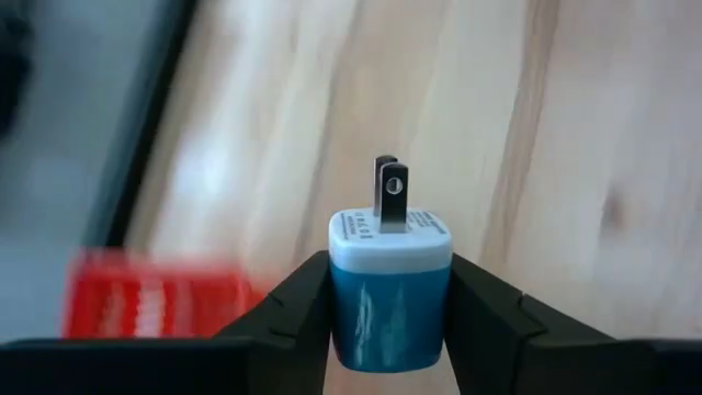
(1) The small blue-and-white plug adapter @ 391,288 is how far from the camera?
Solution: The range from the camera to the small blue-and-white plug adapter @ 391,288 is 7.8 cm.
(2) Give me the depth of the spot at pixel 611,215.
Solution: The spot at pixel 611,215 has a depth from the camera of 14.6 cm.
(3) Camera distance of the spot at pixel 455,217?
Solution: The camera is separated from the spot at pixel 455,217 by 16.9 cm.
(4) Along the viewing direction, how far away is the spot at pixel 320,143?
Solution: The distance from the camera to the spot at pixel 320,143 is 20.3 cm.
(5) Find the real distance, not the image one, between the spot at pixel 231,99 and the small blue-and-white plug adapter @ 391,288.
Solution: The distance from the spot at pixel 231,99 to the small blue-and-white plug adapter @ 391,288 is 19.9 cm.
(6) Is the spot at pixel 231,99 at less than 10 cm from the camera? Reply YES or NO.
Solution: NO
